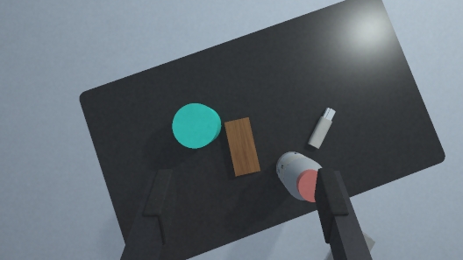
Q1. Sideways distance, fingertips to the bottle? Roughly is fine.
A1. 6 cm to the right.

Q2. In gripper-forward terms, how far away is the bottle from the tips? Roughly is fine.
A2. 14 cm in the pointing direction.

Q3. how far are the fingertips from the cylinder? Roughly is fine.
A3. That's about 23 cm.

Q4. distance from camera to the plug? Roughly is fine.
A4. Close to 44 cm.

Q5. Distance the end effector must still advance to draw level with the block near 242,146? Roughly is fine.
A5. Roughly 23 cm ahead of the tips.

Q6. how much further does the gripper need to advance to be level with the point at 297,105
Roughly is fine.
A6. Estimated 28 cm.

